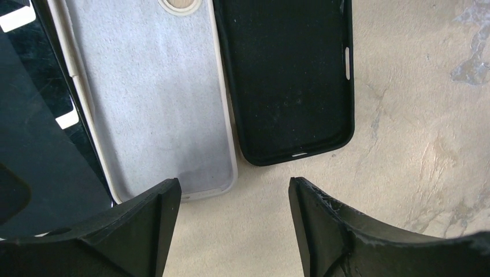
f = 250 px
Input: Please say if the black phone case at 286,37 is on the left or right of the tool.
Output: Right
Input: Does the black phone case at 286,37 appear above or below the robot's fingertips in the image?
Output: Above
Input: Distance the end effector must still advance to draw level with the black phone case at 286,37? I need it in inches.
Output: 2.4in
